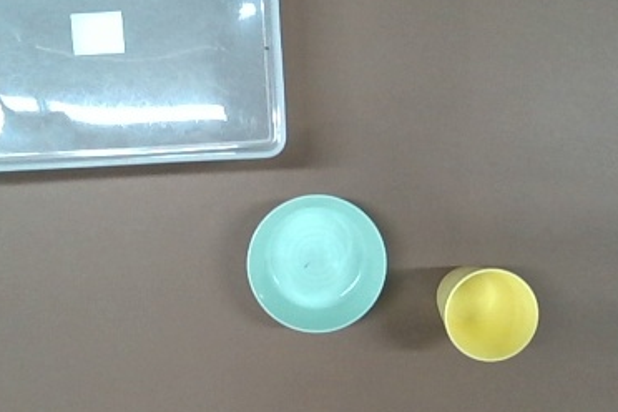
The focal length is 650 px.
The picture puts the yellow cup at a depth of 22.8 inches.
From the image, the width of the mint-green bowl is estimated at 4.8 inches.
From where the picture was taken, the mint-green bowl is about 23.3 inches away.
